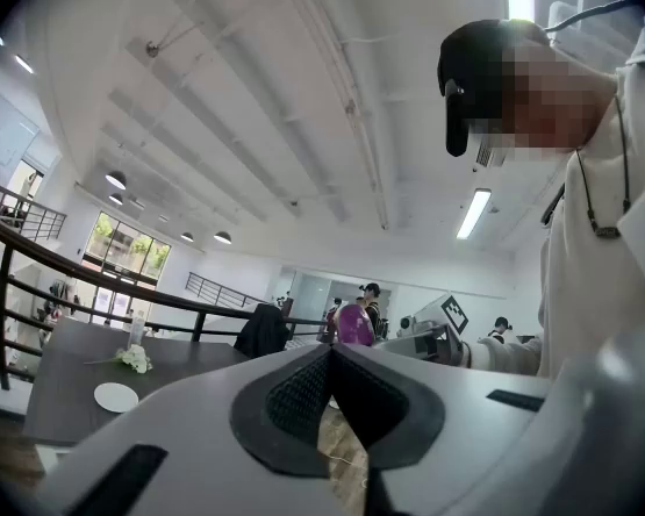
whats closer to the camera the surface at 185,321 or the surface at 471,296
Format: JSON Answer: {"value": "surface at 471,296"}
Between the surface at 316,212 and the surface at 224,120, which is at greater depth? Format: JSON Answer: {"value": "surface at 316,212"}
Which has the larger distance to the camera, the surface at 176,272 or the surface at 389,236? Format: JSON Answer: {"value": "surface at 176,272"}
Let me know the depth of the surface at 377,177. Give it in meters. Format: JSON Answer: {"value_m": 2.47}
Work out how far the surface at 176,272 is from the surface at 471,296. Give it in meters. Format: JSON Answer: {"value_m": 9.19}
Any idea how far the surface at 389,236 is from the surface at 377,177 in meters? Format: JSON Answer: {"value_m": 1.77}
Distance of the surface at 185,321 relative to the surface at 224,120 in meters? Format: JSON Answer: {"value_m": 5.72}
